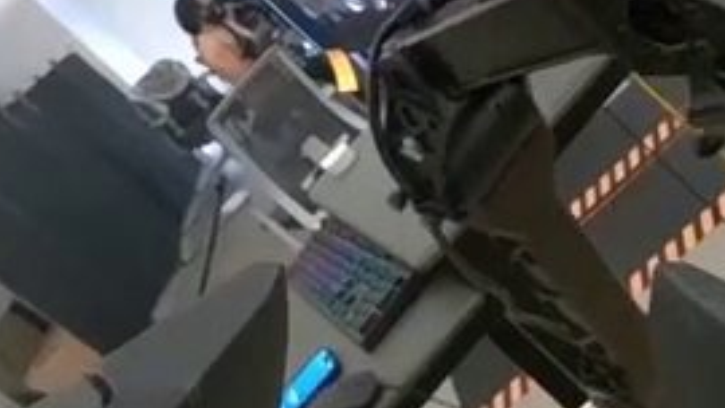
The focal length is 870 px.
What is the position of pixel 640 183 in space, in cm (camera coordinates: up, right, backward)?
(6.5, 87.5, -271.4)

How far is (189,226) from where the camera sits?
16.604 ft

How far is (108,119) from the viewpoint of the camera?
5.057 meters

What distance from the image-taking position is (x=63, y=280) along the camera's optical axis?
15.059 feet

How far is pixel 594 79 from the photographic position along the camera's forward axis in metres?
1.045

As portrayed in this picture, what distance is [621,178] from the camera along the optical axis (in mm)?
2823

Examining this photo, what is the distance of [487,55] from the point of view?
34.6cm

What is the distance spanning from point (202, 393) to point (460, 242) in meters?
0.434

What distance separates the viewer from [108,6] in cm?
488.0

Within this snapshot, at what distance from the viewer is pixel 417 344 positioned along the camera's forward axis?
1.060 meters

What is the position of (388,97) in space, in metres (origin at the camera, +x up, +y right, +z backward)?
(0.052, 0.013, -0.425)

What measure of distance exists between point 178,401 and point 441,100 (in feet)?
1.133

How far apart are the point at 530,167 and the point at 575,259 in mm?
78

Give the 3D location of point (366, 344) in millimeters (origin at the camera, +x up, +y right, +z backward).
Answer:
(-180, 6, -1139)

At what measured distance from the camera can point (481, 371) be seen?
272.5 centimetres

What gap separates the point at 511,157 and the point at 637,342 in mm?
191

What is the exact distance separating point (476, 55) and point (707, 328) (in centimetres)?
27.2
